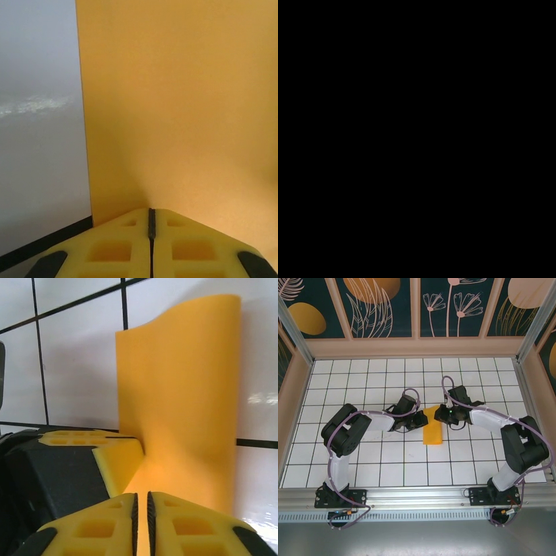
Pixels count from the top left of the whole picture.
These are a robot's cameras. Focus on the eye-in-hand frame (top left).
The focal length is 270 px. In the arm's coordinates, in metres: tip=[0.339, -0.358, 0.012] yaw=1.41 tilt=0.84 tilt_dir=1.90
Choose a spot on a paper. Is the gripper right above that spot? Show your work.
Paper: pixel (184, 97)
Spot straight below the gripper: (144, 218)
Error right in the image ≈ 0.019 m
Error up in the image ≈ 0.044 m
Image right, in the arm's axes = (cos(yaw), sin(yaw)) = (cos(1.41), sin(1.41)) = (0.160, 0.987)
Image up, in the arm's axes = (-sin(yaw), cos(yaw)) = (-0.987, 0.160)
Move = error right * image right + error up * image up = 0.019 * (0.160, 0.987) + 0.044 * (-0.987, 0.160) = (-0.040, 0.026) m
Target = tip + move = (0.339, -0.358) + (-0.040, 0.026) = (0.299, -0.332) m
Distance to move = sqrt((-0.040)^2 + 0.026^2) = 0.048 m
Lined up (within 0.02 m)? 0.048 >= 0.02, so no
